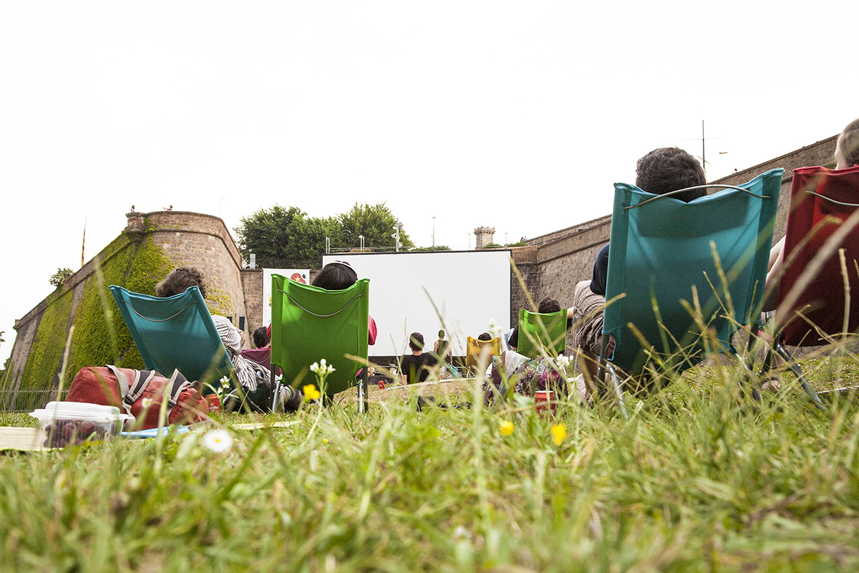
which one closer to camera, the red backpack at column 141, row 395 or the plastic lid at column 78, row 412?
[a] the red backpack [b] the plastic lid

[b]

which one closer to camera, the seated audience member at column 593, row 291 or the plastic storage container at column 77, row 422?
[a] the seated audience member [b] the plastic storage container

[b]

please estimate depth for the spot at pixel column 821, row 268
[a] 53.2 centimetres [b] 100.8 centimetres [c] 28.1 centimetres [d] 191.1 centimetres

[d]

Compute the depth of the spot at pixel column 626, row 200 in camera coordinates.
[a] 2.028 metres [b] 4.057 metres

[a]

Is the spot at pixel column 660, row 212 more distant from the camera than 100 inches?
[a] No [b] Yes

[a]

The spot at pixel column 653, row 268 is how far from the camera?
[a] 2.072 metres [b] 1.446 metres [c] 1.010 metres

[a]

